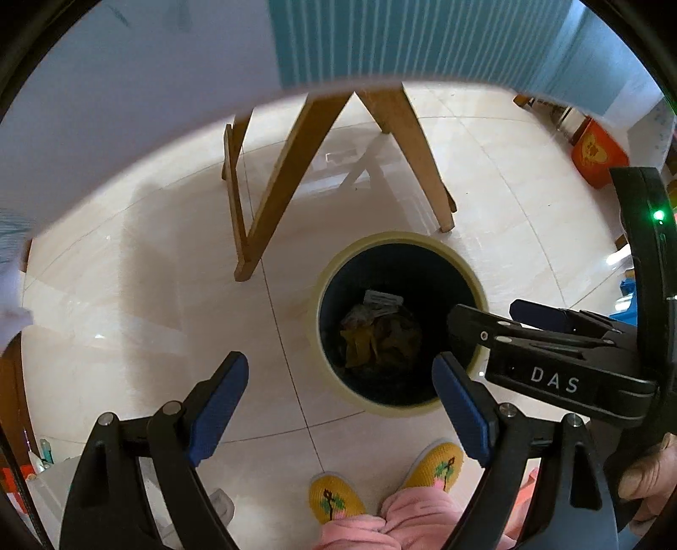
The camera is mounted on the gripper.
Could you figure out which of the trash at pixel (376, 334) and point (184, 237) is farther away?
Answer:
point (184, 237)
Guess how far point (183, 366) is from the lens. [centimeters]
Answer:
49.7 cm
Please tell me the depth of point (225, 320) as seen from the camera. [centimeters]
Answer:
52.2 cm
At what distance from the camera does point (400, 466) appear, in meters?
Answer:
0.441 m
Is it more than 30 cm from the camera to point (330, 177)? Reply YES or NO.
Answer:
YES
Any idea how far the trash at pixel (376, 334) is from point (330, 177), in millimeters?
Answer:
401 mm
